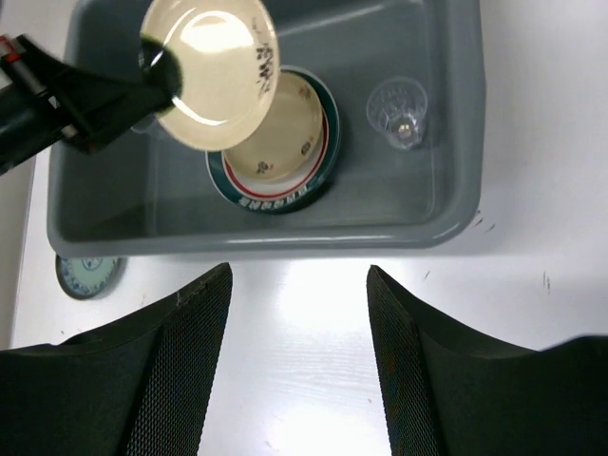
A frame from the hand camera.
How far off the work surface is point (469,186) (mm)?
approx. 145 mm
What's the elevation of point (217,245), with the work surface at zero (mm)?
approx. 144 mm
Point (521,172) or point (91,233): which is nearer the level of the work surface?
point (521,172)
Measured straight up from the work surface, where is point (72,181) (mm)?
approx. 129 mm
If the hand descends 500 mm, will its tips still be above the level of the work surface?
no
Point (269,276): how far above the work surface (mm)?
approx. 0 mm
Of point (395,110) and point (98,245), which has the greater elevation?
point (98,245)
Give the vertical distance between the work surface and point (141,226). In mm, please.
approx. 20 mm
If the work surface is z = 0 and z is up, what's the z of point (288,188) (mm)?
approx. 23 mm
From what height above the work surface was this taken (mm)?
approx. 448 mm
